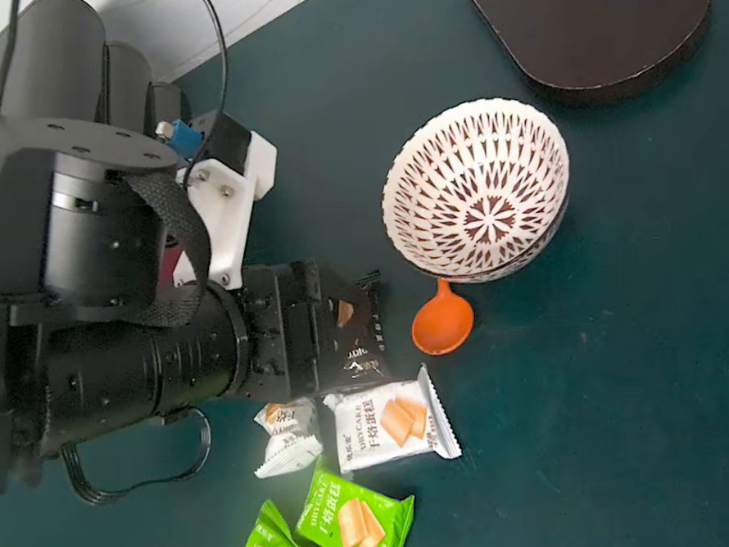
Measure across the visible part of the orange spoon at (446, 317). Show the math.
Real span ≈ 4.2 cm
Opposite edges: (425, 352), (460, 297)
Span in the image = sqrt((460 - 425)^2 + (352 - 297)^2) = 65 px
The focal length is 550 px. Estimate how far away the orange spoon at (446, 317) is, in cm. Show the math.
Depth = focal length * real span / span in the image = 550 * 4.2 / 65 = 35.5 cm
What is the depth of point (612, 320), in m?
0.323
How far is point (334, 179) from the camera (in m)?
0.475
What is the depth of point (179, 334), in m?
0.245
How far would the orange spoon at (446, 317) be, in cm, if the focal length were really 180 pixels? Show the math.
Depth = focal length * real span / span in the image = 180 * 4.2 / 65 = 11.6 cm
